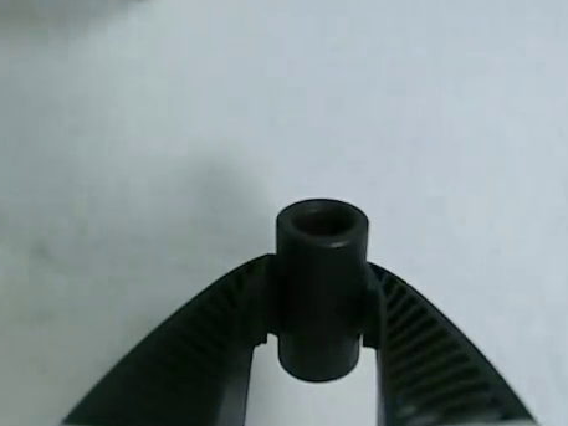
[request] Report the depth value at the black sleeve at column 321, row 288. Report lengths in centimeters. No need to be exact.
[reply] Depth: 12 cm.
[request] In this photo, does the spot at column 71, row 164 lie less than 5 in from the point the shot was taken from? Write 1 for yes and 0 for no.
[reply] 0
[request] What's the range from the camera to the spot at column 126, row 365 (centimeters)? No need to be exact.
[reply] Its depth is about 10 cm.
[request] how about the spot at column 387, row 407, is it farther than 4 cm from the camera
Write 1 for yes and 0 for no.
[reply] 1
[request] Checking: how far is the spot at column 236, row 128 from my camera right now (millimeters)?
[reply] 181 mm or so.
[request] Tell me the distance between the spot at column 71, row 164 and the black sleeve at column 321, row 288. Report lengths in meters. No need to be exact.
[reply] Around 0.10 m, point to point.
